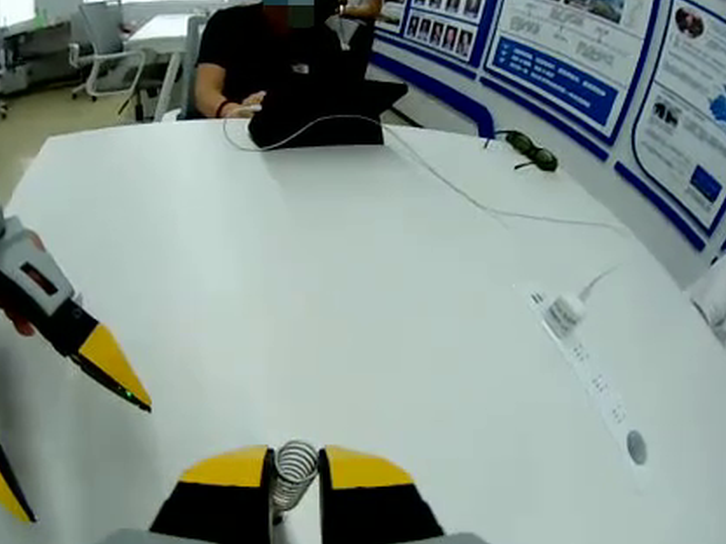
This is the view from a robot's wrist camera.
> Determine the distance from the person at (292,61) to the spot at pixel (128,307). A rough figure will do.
The vector from the person at (292,61) to the spot at pixel (128,307) has a length of 712 millimeters.
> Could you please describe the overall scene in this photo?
A robot or hand-held gripper with yellow and black jaws is holding a small metal coil over a large white table, with another similar gripper at the left. Someone in a black top sits at the far end behind a dark device, and sunglasses and a power strip with a plugged-in charger are also on the table. Blue and white posters cover the wall on the right, and office furniture is in the background.
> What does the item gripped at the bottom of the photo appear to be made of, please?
Shiny metal wire
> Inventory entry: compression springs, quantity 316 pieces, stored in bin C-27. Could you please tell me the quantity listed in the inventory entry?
316 pieces
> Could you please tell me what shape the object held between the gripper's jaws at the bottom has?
It has a coiled, spiral shape like a spring.
